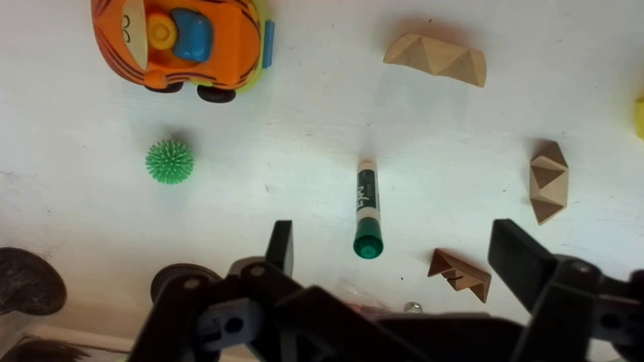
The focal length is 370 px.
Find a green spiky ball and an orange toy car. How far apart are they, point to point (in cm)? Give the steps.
Green spiky ball: pixel (169, 161), depth ≈ 30.1 cm
Orange toy car: pixel (201, 45), depth ≈ 23.7 cm
Difference across the image ≈ 8.5 cm
Depth difference = 30.1 - 23.7 = 6.4 cm
Total distance = sqrt(difference across the image^2 + depth difference^2) = sqrt(8.5^2 + 6.4^2) = 10.6 cm
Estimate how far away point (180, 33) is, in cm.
24.3
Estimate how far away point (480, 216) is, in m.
0.33
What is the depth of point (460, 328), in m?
0.09
